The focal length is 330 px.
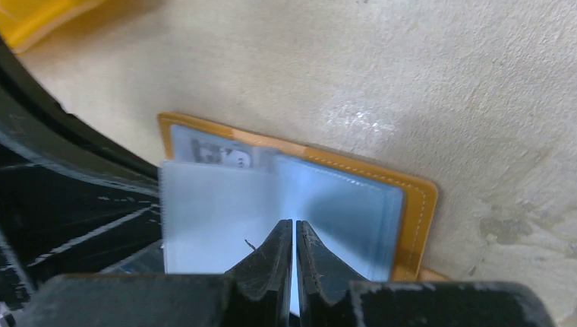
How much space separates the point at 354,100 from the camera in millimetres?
130

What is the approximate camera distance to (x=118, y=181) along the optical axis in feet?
0.426

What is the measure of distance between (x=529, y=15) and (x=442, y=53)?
24mm

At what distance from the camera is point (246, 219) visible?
0.157 metres

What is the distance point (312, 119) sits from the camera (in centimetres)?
14.5

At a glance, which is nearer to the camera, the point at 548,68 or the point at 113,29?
the point at 548,68

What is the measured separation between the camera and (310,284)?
0.253 ft

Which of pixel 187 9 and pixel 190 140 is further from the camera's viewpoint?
pixel 190 140

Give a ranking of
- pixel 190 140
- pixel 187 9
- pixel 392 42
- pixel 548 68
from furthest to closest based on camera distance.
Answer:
pixel 190 140 → pixel 187 9 → pixel 392 42 → pixel 548 68

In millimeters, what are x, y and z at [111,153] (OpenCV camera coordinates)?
(-74, -4, 139)

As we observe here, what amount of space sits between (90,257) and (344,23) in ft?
0.460

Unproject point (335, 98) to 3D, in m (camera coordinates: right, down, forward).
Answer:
(0.019, -0.026, 0.135)

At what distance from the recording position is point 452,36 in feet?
0.341

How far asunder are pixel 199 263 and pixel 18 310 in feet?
0.220

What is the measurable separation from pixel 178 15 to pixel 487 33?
0.460 feet

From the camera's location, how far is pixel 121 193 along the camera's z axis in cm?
13.7

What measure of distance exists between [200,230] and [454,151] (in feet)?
0.361

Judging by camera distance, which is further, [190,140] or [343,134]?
[190,140]

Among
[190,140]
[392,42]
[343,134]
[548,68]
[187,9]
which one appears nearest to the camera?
[548,68]

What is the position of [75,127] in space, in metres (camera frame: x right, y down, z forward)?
(-0.084, -0.014, 0.132)

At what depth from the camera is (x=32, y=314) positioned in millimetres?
32

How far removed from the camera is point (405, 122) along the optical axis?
122 millimetres

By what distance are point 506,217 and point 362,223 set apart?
5.3 centimetres
